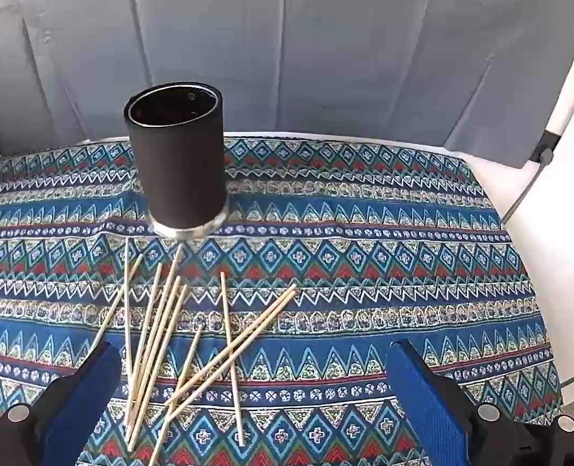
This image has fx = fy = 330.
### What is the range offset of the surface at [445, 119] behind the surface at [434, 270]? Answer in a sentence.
The depth gap between the surface at [434, 270] and the farther surface at [445, 119] is 12.6 cm.

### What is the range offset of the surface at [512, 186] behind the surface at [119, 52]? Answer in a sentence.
The depth gap between the surface at [119, 52] and the farther surface at [512, 186] is 29.1 cm.

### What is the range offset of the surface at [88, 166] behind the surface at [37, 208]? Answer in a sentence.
The depth gap between the surface at [37, 208] and the farther surface at [88, 166] is 6.6 cm.

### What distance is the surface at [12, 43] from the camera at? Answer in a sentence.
Seen from the camera, the surface at [12, 43] lies at a depth of 32.8 cm.

